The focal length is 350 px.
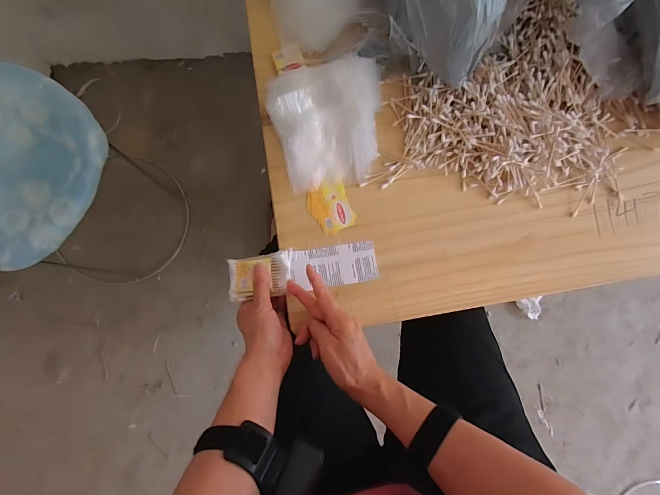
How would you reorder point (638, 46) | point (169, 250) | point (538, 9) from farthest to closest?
point (169, 250) → point (538, 9) → point (638, 46)

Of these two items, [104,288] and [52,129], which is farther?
[104,288]

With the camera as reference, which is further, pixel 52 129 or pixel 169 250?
pixel 169 250

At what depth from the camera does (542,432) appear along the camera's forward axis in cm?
94.5

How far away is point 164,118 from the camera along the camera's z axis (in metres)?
0.923

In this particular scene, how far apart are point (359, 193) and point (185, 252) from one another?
60.8cm

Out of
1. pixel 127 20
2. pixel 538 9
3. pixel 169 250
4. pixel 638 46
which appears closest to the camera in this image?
pixel 638 46

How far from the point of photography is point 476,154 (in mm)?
485

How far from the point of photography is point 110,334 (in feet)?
2.814

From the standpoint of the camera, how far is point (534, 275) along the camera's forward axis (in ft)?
1.627

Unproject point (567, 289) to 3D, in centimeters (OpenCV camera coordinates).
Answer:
(33.7, 5.9, 49.6)

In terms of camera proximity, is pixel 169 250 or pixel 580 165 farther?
pixel 169 250

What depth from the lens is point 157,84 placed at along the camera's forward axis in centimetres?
92.9

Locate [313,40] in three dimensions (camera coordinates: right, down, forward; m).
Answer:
(-0.022, -0.283, 0.478)

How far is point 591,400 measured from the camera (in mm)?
972

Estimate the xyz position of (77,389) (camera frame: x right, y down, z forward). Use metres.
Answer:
(-0.599, 0.337, 0.831)

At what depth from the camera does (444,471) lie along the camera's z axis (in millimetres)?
303

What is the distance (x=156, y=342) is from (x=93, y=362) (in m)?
0.145

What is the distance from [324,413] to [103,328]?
0.692m

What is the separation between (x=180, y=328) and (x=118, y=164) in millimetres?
432

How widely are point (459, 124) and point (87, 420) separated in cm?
101.2

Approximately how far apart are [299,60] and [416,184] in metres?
0.232

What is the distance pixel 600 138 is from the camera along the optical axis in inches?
20.32
